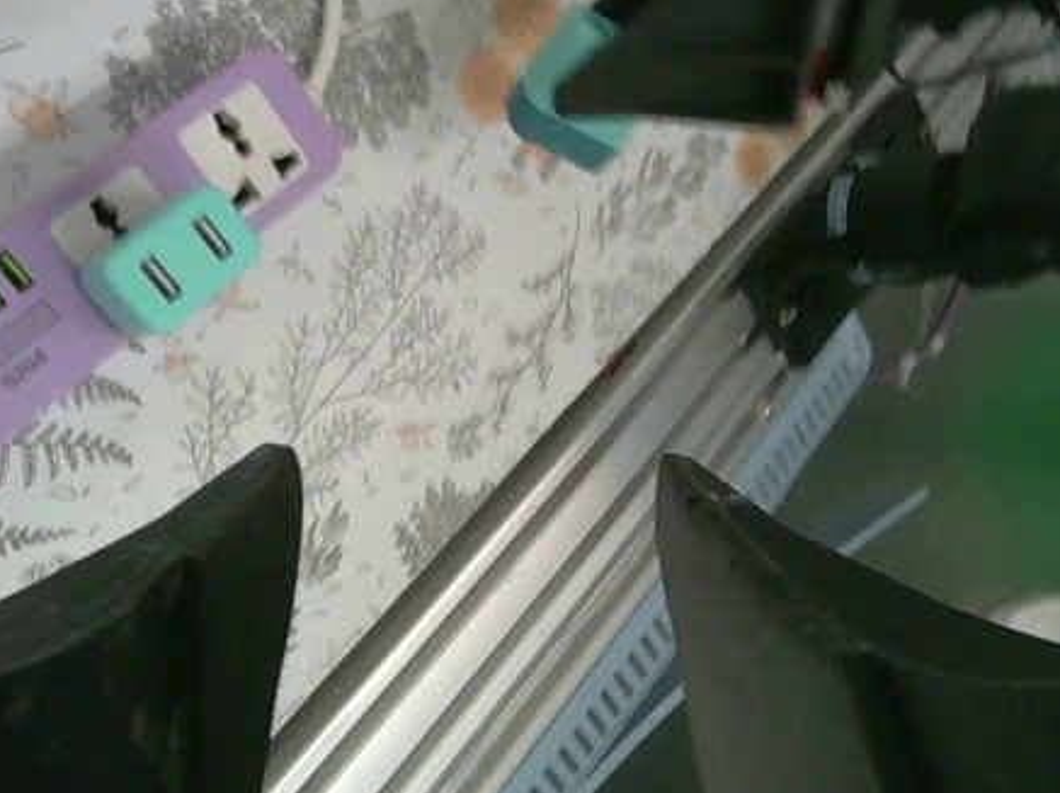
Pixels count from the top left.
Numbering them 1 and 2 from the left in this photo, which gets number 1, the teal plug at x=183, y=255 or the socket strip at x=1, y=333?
the socket strip
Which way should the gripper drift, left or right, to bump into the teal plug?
left
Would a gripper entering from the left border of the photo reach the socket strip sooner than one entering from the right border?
yes
